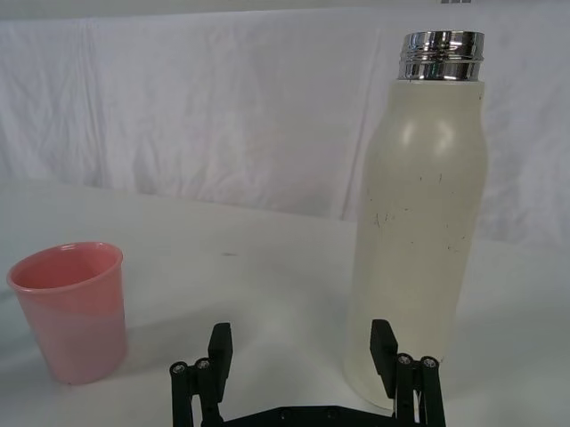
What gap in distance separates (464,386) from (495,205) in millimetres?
367

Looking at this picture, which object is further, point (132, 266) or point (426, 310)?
point (132, 266)

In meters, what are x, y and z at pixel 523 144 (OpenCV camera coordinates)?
(0.333, -0.106, 0.493)

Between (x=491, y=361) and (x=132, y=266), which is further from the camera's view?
(x=132, y=266)

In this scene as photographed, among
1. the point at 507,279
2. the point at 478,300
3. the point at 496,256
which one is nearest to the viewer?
the point at 478,300

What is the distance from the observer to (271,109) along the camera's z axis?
589 mm

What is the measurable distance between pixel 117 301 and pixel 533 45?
22.18 inches

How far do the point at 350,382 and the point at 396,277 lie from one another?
0.104m

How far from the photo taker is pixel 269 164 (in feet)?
2.048

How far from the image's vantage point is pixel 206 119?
63.3 centimetres

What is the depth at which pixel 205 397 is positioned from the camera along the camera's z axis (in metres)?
0.139

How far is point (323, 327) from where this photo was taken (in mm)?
311

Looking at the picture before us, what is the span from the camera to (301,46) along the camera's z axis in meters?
0.541

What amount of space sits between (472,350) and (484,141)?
19.7 centimetres

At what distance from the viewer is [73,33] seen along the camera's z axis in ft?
2.160

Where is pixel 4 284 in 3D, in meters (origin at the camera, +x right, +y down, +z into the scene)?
(-0.302, 0.069, 0.369)

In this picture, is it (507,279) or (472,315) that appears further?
(507,279)

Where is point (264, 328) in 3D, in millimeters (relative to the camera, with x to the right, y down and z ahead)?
(-21, 97, 309)

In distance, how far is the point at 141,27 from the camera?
2.008 ft

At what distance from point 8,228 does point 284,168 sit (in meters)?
0.429

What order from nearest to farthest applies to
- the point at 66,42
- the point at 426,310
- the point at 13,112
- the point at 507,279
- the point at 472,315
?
the point at 426,310, the point at 472,315, the point at 507,279, the point at 66,42, the point at 13,112

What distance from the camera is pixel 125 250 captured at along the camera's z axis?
0.444 metres

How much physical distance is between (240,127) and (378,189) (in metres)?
0.475
